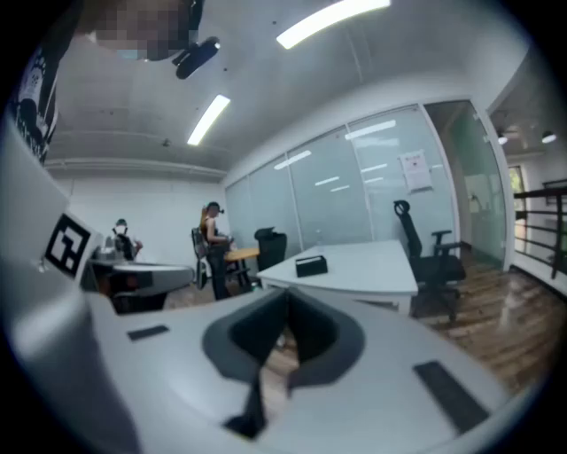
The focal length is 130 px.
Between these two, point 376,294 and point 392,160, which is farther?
point 392,160

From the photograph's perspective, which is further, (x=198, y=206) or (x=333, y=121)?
(x=198, y=206)

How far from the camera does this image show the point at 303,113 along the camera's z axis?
1961 mm

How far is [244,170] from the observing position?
300.6cm

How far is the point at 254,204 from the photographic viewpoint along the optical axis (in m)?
2.84

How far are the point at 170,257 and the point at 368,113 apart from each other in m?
4.63

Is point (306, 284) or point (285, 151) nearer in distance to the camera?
point (306, 284)

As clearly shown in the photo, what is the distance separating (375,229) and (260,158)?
2.48 m

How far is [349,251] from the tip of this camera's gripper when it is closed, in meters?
1.24

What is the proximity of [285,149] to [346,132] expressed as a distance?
42.52 inches

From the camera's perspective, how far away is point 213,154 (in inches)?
130.24

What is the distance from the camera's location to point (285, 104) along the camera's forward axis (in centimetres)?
212.8

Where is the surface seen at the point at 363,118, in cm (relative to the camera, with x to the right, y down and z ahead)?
(106.7, -146.0, 141.3)

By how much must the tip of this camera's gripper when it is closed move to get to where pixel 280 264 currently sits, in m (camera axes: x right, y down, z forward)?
(-0.049, 0.314, 1.057)

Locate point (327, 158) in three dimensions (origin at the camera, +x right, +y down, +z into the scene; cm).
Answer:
(60.3, -96.9, 182.0)

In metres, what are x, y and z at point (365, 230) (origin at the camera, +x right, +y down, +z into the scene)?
(1.028, 0.096, 1.596)

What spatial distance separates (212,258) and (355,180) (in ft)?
7.35

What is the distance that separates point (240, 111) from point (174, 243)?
3.28 meters

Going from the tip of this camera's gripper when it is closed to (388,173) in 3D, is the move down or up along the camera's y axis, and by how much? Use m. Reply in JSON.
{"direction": "up", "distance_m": 0.675}

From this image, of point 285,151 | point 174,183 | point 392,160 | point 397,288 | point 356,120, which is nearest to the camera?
point 397,288

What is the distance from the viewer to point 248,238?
120.14 inches

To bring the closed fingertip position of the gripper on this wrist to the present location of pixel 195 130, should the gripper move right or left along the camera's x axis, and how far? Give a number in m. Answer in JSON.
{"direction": "left", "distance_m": 1.544}

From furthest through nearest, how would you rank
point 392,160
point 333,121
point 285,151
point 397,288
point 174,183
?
point 174,183 → point 285,151 → point 333,121 → point 392,160 → point 397,288

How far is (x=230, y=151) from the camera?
2971mm

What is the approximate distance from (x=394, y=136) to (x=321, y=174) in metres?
1.14

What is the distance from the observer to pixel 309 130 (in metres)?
1.94

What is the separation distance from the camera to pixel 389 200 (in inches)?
54.79
